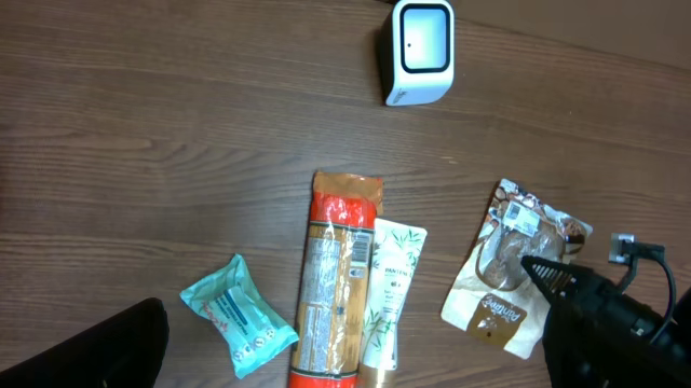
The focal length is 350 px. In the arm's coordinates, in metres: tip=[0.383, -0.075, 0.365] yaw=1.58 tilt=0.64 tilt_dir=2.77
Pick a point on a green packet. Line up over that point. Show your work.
Green packet: at (224, 300)
Spot straight below the gripper: (267, 256)
Offset right in the image ≈ -0.048 m
Offset up in the image ≈ -0.049 m
Image right, in the arm's axes = (cos(yaw), sin(yaw)) = (cos(1.58), sin(1.58)) = (-0.009, 1.000)
Image up, in the arm's axes = (-sin(yaw), cos(yaw)) = (-1.000, -0.009)
Move = offset right * image right + offset up * image up = -0.048 * (-0.009, 1.000) + (-0.049) * (-1.000, -0.009) = (0.049, -0.048) m
Target = tip + move = (0.383, -0.075) + (0.049, -0.048) = (0.432, -0.123) m
Distance to move = sqrt(0.049^2 + (-0.048)^2) = 0.069 m
Lined up before the move (within 0.02 m)? 0.069 >= 0.02, so no
